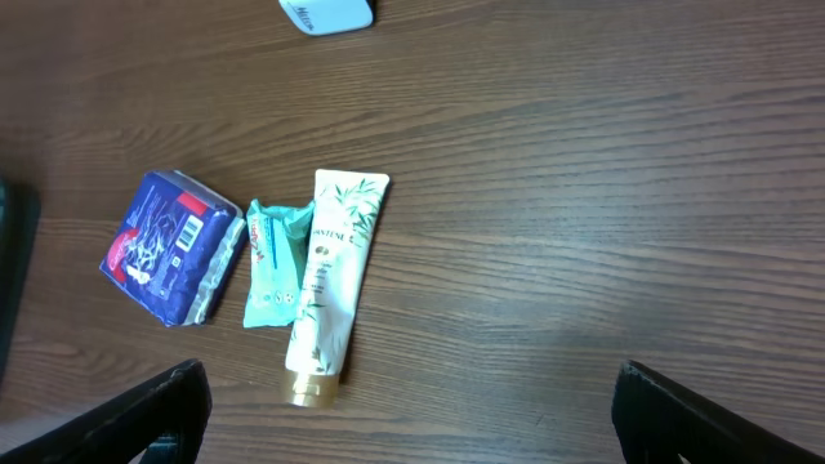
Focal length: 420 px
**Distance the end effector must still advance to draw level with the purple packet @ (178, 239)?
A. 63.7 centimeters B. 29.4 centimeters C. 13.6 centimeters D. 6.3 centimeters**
B

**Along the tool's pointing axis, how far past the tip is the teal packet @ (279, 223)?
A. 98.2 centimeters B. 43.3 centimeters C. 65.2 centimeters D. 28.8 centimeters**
D

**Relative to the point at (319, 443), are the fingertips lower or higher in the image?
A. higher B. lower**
A

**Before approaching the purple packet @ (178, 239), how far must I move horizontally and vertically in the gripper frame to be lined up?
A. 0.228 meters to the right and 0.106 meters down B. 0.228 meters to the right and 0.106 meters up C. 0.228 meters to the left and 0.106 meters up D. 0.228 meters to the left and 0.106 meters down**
D

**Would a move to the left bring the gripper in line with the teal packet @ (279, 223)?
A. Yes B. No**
A

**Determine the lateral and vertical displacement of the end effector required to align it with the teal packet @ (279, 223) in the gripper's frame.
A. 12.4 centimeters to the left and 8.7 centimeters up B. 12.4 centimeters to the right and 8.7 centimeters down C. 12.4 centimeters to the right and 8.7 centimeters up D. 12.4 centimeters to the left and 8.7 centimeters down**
D

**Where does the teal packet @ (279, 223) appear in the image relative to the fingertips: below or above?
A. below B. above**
B

